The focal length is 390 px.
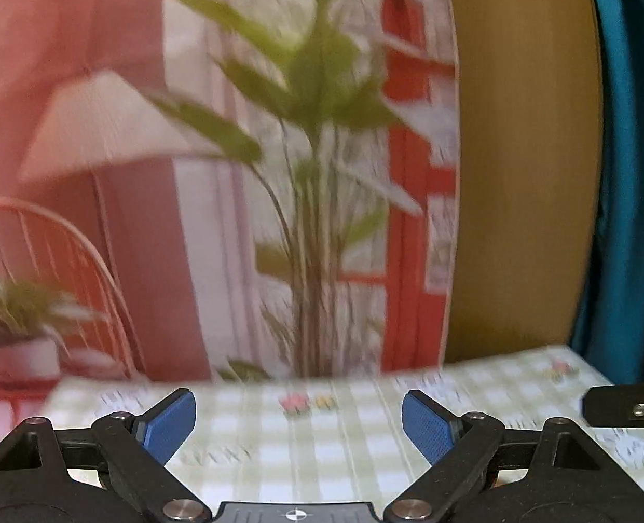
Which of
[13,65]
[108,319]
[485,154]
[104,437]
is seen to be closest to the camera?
[104,437]

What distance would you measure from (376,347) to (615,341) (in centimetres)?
46.8

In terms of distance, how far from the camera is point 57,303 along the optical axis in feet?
1.564

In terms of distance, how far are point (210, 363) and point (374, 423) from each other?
27.7 cm

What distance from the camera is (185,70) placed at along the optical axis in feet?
1.343

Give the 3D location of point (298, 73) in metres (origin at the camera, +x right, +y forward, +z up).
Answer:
(-0.027, 0.448, 0.237)

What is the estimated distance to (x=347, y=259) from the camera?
0.554 meters

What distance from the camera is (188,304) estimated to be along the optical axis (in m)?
0.536

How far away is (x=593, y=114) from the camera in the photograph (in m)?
0.526

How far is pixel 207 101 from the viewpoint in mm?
432

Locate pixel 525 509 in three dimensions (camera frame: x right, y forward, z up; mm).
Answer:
(37, 51, -42)

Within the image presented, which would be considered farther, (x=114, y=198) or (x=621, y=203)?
(x=621, y=203)

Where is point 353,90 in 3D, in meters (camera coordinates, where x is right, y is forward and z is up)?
(0.043, 0.469, 0.223)

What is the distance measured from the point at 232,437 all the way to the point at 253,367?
0.168m

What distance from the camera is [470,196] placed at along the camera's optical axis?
23.85 inches

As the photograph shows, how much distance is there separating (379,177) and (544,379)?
1.390 ft

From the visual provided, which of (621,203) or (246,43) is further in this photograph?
(621,203)

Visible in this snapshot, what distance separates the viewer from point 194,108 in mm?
430

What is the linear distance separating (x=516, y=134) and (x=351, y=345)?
17.67 inches

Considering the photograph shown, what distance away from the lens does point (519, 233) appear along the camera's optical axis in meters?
0.620

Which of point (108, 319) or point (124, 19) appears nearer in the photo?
point (124, 19)

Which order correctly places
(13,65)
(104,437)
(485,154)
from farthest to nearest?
(485,154)
(13,65)
(104,437)

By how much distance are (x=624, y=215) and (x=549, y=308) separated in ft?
0.780
